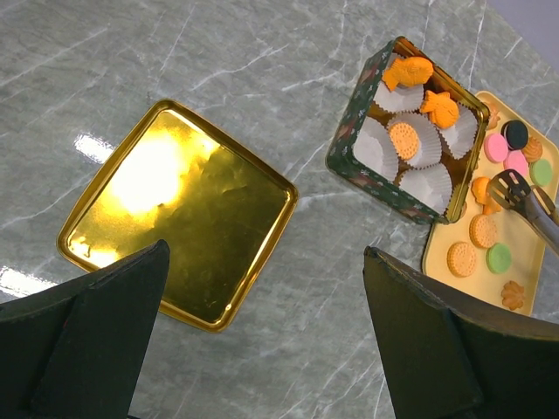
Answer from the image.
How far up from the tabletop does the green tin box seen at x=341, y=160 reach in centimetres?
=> 5.1 cm
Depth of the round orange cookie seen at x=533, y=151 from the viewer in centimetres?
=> 53.5 cm
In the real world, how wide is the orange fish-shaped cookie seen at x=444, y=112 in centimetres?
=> 3.6 cm
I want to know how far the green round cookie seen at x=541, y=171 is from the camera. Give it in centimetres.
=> 54.6 cm
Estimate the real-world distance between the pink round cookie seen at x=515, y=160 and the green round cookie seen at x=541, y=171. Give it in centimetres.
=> 6.4 cm
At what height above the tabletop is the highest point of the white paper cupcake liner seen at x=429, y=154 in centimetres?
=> 2.9 cm
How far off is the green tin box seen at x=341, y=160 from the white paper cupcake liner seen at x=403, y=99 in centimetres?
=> 13.7 cm
